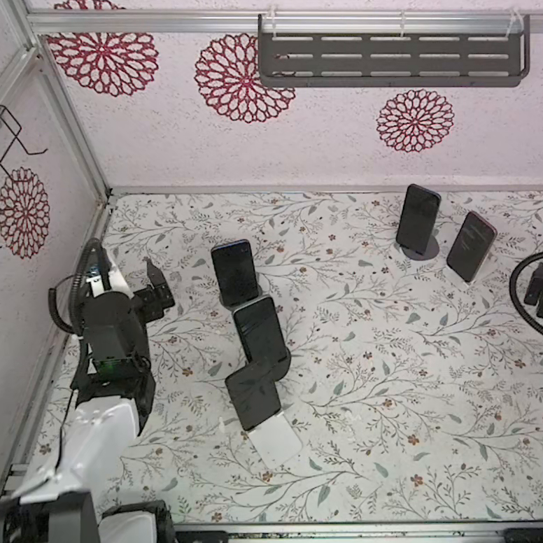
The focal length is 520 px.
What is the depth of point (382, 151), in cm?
121.3
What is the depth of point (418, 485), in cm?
82.4
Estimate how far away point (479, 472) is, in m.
0.836
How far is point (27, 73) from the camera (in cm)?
91.3
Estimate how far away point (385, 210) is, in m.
1.205
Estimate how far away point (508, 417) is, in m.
0.893
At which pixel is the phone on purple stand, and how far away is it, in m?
(234, 276), 0.946 m
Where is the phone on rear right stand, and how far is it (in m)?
(476, 234), 0.985 m
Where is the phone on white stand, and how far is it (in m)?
(256, 396), 0.949 m
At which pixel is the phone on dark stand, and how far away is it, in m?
(262, 315), 0.834 m
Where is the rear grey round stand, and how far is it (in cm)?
(431, 249), 114.9 cm
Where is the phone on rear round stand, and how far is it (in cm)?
(419, 210), 103.1 cm
